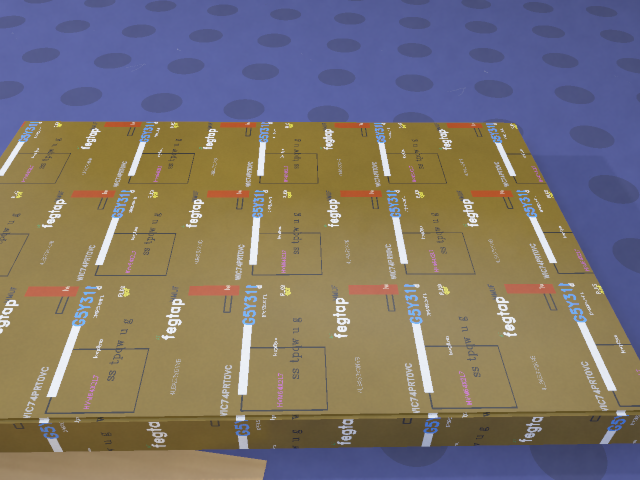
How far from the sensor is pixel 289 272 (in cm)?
21.5

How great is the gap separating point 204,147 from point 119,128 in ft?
0.149

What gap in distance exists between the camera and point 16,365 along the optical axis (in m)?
0.182

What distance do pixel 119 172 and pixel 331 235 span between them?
3.92 inches

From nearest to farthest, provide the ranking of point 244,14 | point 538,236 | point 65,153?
1. point 538,236
2. point 65,153
3. point 244,14

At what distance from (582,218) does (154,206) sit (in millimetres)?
187

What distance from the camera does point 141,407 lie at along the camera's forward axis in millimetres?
172

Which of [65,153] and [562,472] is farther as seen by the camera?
[65,153]

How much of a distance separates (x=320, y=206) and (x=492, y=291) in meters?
0.076

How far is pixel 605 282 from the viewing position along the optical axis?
23.9cm

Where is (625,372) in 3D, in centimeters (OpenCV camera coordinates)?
(9.4, 4.1, 18.5)

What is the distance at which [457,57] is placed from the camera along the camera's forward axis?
15.48 inches

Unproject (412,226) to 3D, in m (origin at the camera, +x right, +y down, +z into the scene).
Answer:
(0.036, -0.005, 0.236)

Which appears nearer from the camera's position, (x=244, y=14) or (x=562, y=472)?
(x=562, y=472)

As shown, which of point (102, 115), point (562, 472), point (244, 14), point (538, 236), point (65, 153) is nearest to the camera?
point (562, 472)

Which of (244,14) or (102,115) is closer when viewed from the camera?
(102,115)

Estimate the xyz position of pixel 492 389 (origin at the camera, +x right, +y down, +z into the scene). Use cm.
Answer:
(5.2, 4.5, 17.9)

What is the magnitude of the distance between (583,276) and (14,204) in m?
0.222

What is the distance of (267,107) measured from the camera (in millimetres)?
339

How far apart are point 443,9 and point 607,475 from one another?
0.372 m

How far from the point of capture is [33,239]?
0.740 ft

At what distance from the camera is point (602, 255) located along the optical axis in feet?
0.823

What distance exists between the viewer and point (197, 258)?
0.219 meters
